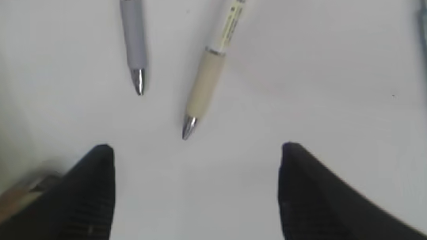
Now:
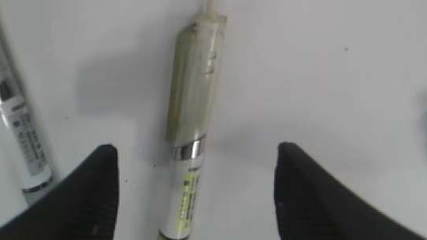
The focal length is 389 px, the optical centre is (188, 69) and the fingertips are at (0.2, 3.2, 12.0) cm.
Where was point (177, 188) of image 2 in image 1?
[225, 11]
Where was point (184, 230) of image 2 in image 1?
[224, 46]
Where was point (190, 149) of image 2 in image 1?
out of view
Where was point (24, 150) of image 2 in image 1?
out of view
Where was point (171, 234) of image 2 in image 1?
[214, 46]
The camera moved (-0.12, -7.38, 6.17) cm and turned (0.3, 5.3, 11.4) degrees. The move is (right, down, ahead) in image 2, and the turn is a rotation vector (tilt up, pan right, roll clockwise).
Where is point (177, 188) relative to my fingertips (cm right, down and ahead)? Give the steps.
Match in image 1: (225, 11)
Lens distortion: small
Without the rotation = (225, 11) rotated by (-0.3, -5.3, -11.4) degrees = (177, 11)
Shift in y = 11 − 188 = -177 px
Pixels from centre = 11 − 69 = -58 px
Depth = (focal length × move down − pixels from centre × move ahead) / shift = (389 × (-7.38) − (-58) × 6.17) / (-177) = (-2870.82 − (-357.86)) / (-177) = -2512.96 / (-177) = 14.2 cm
Right of the camera = (x − centre x) × depth / focal length = (177 − 188) × 14.2 / 389 = -0.4 cm
Down from the camera = (y − centre y) × depth / focal length = (188 − 69) × 14.2 / 389 = 4.3 cm
Offset = (right, down, depth) − fingertips = (-0.4, 4.3, 14.2) − (0.2, 3.2, 12.0) = (-0.6, 1.1, 2.2) cm
Between the fingers? no
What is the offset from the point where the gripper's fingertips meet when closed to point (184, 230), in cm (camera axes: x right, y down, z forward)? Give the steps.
Match in image 1: (224, 46)
Lens distortion: small
Without the rotation = (224, 46) rotated by (-0.3, -5.3, -11.4) degrees = (183, 45)
Shift in y = 45 − 230 = -185 px
Pixels from centre = 45 − 69 = -24 px
Depth = (focal length × move down − pixels from centre × move ahead) / shift = (389 × (-7.38) − (-24) × 6.17) / (-185) = (-2870.82 − (-148.08)) / (-185) = -2722.74 / (-185) = 14.7 cm
Right of the camera = (x − centre x) × depth / focal length = (184 − 188) × 14.7 / 389 = -0.2 cm
Down from the camera = (y − centre y) × depth / focal length = (230 − 69) × 14.7 / 389 = 6.1 cm
Offset = (right, down, depth) − fingertips = (-0.2, 6.1, 14.7) − (0.2, 3.2, 12.0) = (-0.4, 2.9, 2.7) cm
Between the fingers? no
